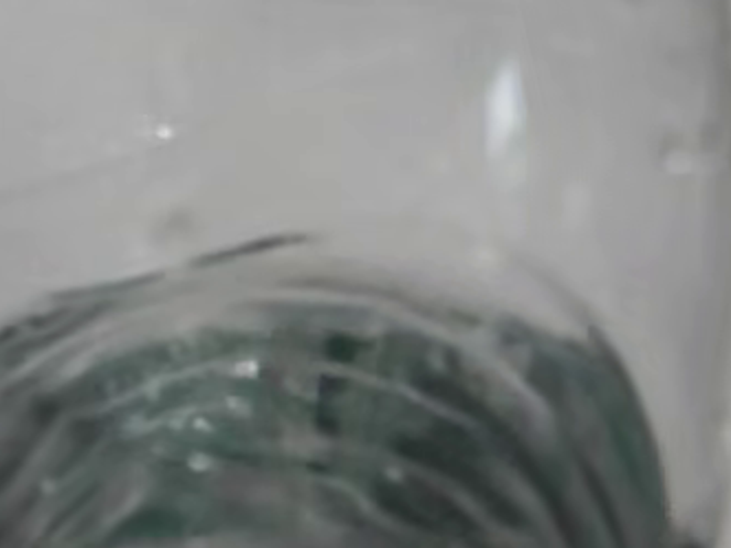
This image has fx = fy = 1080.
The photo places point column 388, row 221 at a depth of 303 mm.
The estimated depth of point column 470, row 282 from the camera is 283 mm.
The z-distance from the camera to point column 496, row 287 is 283 mm.
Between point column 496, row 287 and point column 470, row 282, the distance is 7 mm.
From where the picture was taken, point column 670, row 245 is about 310 mm away.
